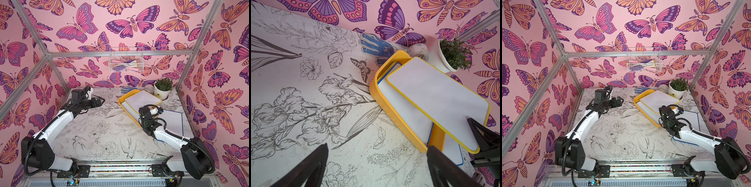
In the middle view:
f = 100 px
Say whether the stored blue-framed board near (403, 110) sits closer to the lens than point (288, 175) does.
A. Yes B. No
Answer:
B. No
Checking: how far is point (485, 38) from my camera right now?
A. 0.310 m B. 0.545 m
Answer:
B. 0.545 m
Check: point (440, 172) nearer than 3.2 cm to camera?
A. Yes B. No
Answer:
B. No
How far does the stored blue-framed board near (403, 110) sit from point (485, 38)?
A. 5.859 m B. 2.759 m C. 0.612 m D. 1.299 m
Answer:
C. 0.612 m
